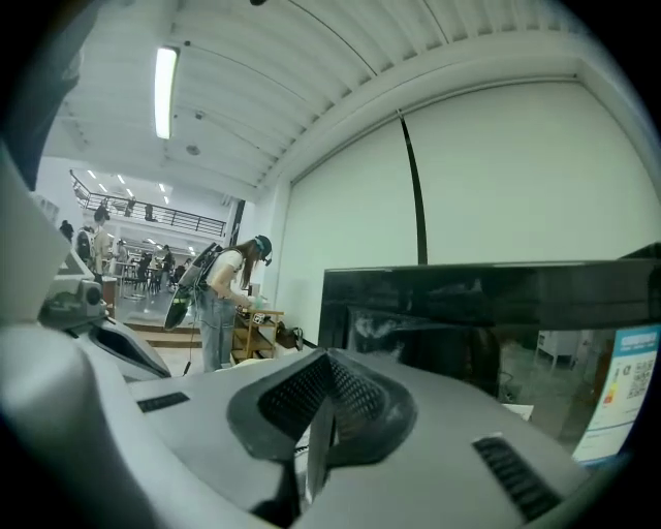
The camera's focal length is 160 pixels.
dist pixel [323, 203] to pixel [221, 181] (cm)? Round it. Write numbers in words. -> Two hundred nineteen centimetres.
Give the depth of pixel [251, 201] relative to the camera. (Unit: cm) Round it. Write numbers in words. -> Two hundred seventy-two centimetres.
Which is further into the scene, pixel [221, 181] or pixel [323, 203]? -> Pixel [221, 181].
